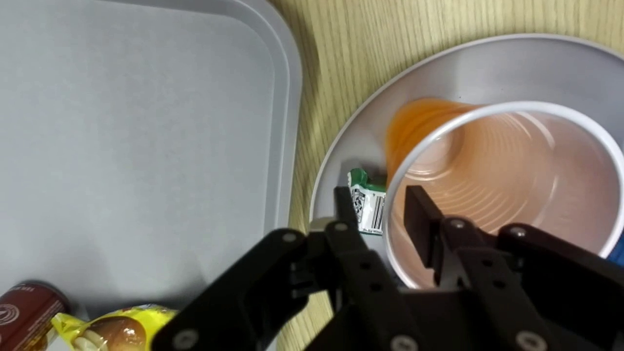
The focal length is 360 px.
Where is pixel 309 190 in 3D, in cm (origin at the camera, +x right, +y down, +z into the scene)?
(-0.5, 1.4, 27.1)

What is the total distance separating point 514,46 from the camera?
22.0 centimetres

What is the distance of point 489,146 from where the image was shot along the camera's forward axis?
216 millimetres

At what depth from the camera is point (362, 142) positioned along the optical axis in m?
0.250

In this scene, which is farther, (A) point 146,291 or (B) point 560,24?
(A) point 146,291

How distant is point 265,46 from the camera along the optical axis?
0.231 metres

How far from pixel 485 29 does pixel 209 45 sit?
0.583 feet

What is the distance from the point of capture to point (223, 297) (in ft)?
0.301

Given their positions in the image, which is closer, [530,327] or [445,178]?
[530,327]

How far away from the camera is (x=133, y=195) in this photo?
276 mm

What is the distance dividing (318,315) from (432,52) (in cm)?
23.5

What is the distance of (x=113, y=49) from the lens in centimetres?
23.6

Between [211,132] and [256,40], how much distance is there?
7.2 cm

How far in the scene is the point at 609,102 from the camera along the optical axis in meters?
0.234

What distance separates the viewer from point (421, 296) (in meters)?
0.091

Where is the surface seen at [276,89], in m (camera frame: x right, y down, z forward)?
(-0.026, -0.055, 0.240)

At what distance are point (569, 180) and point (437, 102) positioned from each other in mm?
87

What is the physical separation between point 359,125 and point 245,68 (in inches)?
3.36

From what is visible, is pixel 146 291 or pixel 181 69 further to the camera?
pixel 146 291

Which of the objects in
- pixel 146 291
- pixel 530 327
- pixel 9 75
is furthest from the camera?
pixel 146 291

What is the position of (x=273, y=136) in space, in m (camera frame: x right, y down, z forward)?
(-0.030, -0.025, 0.252)

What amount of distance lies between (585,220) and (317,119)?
162 millimetres

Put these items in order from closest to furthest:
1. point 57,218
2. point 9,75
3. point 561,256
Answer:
point 561,256 < point 9,75 < point 57,218
